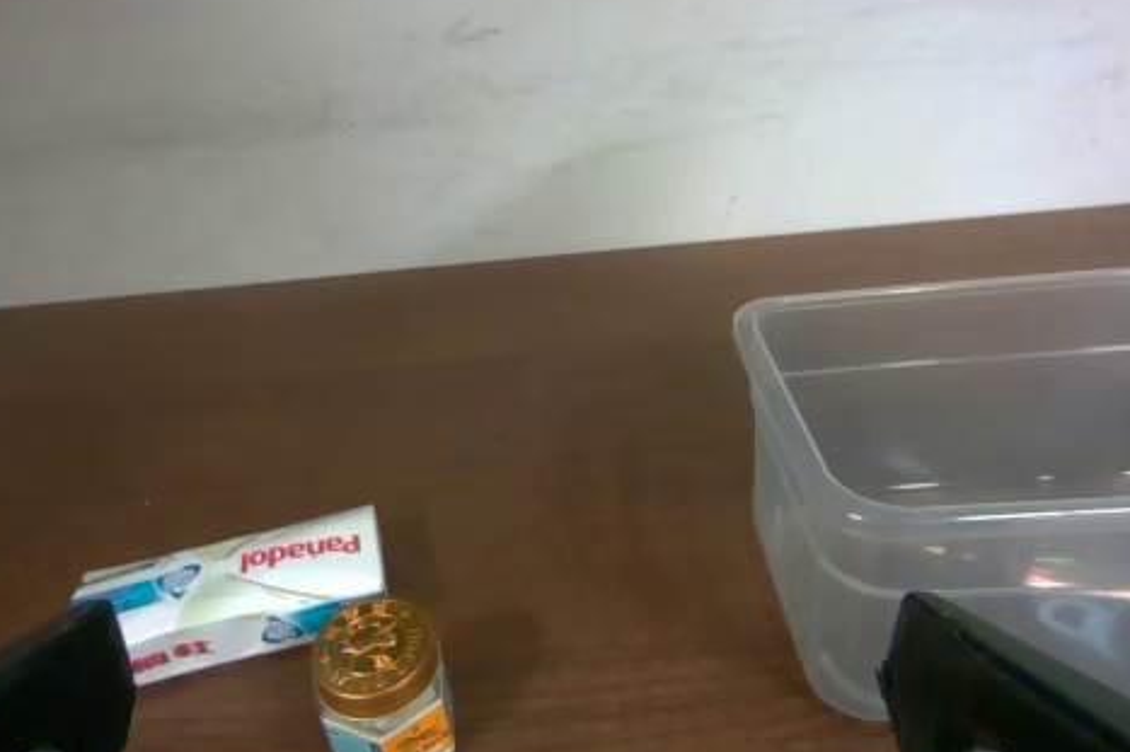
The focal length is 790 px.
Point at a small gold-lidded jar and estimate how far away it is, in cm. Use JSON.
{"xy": [381, 683], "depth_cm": 23.4}
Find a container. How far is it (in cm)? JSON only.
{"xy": [1022, 429], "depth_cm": 32.4}
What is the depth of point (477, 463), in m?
0.405
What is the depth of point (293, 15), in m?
0.545
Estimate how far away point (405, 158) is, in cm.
59.3
